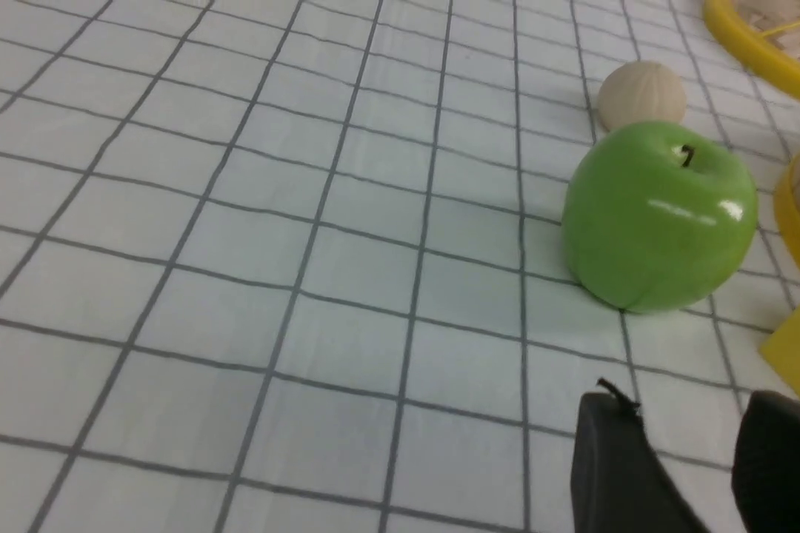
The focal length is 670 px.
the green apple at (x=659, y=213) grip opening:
7.7 centimetres
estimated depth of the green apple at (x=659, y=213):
26.3 centimetres
